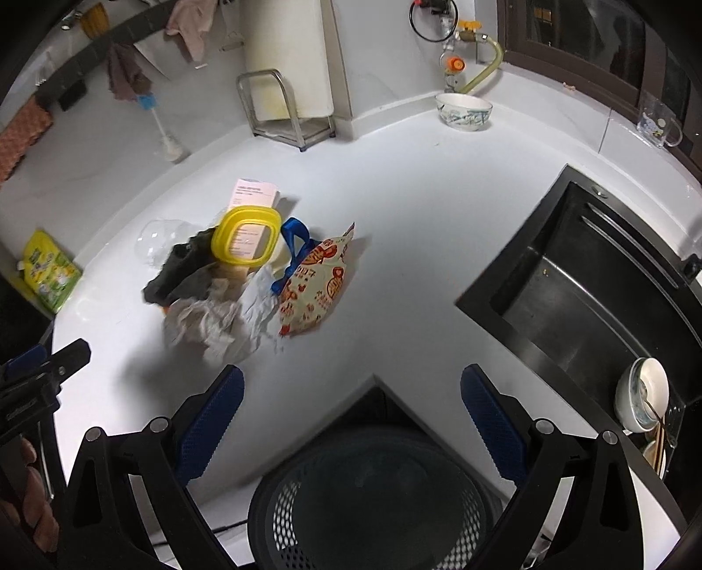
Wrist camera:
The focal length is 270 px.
Operator: Tell me the width of the candy wrapper at (308, 293) in the real world. I need it in metres. Reply in plain English.
Robot: Probably around 0.043 meters.
Operator: Which would the camera see as farther away: the patterned bowl or the blue strap at (293, 228)? Reply in plain English.
Robot: The farther one is the patterned bowl.
Operator: Tell me how far into the scene the metal rack at (303, 133) sits, measured from the camera. I need it in metres. Reply in plain English.
Robot: Close to 0.419 meters.
Operator: distance from the blue strap at (293, 228) to the metal rack at (303, 133) in metres? Reply in plain English.
Robot: They're about 0.280 meters apart.
